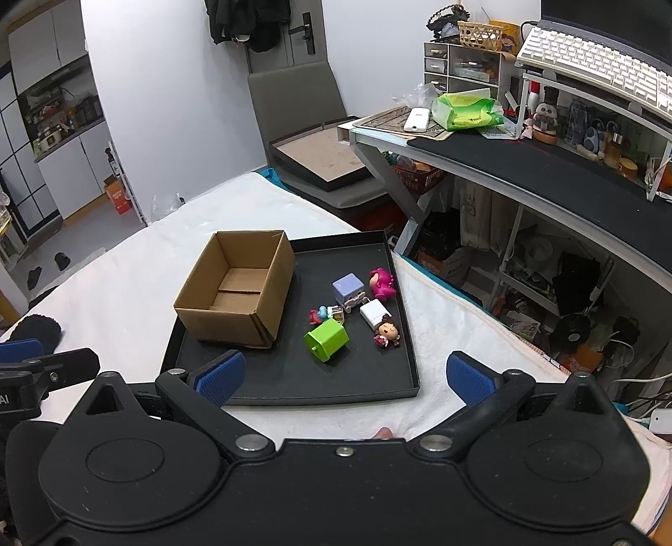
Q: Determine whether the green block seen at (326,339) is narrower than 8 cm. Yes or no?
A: Yes
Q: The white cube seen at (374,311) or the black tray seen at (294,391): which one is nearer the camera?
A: The black tray
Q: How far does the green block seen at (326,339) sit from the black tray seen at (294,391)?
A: 9.2 cm
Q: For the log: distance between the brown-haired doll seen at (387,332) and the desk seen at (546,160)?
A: 41.6 cm
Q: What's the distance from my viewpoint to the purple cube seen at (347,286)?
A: 52.3 cm
